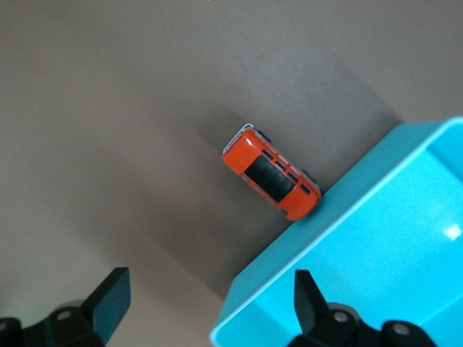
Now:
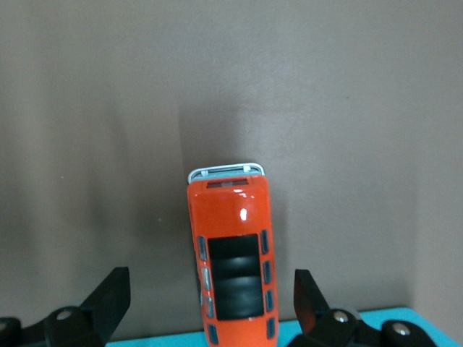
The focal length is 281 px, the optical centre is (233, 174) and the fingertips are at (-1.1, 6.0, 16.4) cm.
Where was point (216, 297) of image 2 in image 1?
[268, 192]
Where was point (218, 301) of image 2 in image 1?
[270, 193]
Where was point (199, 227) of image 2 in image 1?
[238, 172]
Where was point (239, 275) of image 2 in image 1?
[268, 175]
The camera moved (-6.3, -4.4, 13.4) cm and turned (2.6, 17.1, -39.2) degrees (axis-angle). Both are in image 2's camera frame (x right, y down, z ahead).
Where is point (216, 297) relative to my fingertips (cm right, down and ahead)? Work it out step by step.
Same point in image 1: (268, 192)
Lens distortion: small
Corrected for the turn = (268, 192) rotated by (-2.6, -17.1, 39.2) degrees = (166, 195)
Parallax in y = 195 - 297 = -102 px
Pixels from centre = 195 - 174 = 21 px
Depth = (focal length × move down - pixels from centre × move ahead) / parallax = (281 × (-4.4) - 21 × 13.4) / (-102) = (-1236.4 - 281.4) / (-102) = -1517.8 / (-102) = 14.9 cm
Right of the camera = (x - centre x) × depth / focal length = (216 - 233) × 14.9 / 281 = -0.9 cm
Down from the camera = (y - centre y) × depth / focal length = (297 - 174) × 14.9 / 281 = 6.5 cm
Offset = (right, down, depth) - fingertips = (-0.9, 6.5, 14.9) - (-1.1, 6.0, 16.4) = (0.2, 0.5, -1.5) cm
Between the fingers? yes
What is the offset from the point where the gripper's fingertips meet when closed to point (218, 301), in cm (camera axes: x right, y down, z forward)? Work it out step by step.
Same point in image 1: (270, 193)
Lens distortion: small
Corrected for the turn = (270, 193) rotated by (-2.6, -17.1, 39.2) degrees = (167, 197)
Parallax in y = 197 - 301 = -104 px
Pixels from centre = 197 - 174 = 23 px
Depth = (focal length × move down - pixels from centre × move ahead) / parallax = (281 × (-4.4) - 23 × 13.4) / (-104) = (-1236.4 - 308.2) / (-104) = -1544.6 / (-104) = 14.9 cm
Right of the camera = (x - centre x) × depth / focal length = (218 - 233) × 14.9 / 281 = -0.8 cm
Down from the camera = (y - centre y) × depth / focal length = (301 - 174) × 14.9 / 281 = 6.7 cm
Offset = (right, down, depth) - fingertips = (-0.8, 6.7, 14.9) - (-1.1, 6.0, 16.4) = (0.3, 0.7, -1.5) cm
Between the fingers? yes
